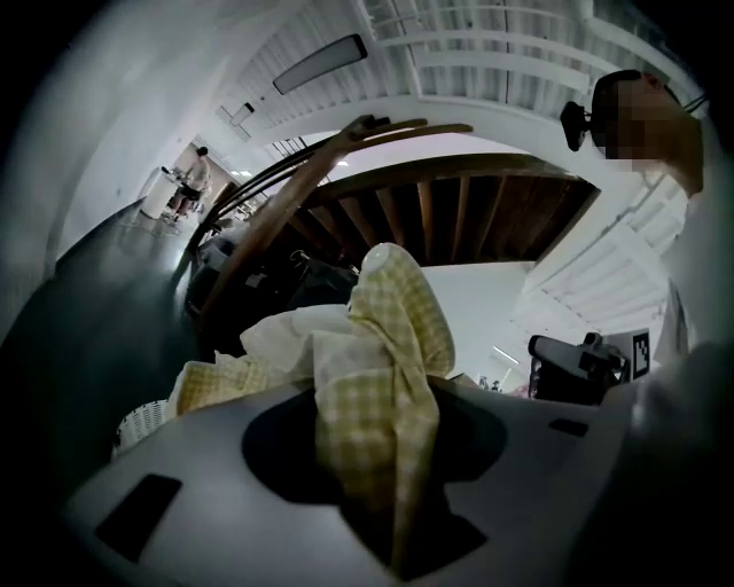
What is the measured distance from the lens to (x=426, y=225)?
1.347 metres

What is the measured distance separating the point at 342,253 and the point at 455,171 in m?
1.196

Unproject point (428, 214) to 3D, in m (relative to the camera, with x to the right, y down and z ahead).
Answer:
(0.469, -0.619, 1.269)

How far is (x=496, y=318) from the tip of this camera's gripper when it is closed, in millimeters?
2122

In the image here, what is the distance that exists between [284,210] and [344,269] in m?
0.721

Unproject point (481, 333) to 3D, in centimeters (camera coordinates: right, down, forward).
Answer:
(123.3, 44.8, 169.1)

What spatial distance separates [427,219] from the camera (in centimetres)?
129.7

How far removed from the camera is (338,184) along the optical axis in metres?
1.098

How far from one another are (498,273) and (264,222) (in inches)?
93.25

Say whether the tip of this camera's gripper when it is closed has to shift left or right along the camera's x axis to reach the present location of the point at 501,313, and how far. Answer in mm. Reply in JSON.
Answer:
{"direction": "right", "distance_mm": 1486}

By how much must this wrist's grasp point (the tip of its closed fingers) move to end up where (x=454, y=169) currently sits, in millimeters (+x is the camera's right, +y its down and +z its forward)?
(492, -780, 716)

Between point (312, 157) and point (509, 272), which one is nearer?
point (312, 157)

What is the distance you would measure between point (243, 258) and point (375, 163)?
1.145m

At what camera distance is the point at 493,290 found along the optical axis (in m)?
1.739

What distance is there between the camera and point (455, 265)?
1908 mm

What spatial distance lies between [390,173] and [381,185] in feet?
0.323

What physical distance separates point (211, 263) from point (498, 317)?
9.372ft

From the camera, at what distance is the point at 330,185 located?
3.689 feet

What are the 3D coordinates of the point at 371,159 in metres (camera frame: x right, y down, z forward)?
(0.012, -0.972, 1.082)

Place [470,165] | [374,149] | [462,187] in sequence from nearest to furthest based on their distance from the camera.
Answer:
[470,165] < [462,187] < [374,149]

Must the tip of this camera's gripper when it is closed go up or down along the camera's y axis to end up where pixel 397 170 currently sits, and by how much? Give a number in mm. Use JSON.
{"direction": "up", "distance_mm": 829}

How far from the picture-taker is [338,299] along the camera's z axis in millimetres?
743

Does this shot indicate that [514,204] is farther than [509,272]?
No

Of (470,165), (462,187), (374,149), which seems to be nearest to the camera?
(470,165)

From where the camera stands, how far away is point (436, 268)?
1.968 m

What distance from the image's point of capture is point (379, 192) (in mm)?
1049

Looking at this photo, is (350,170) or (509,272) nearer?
(350,170)
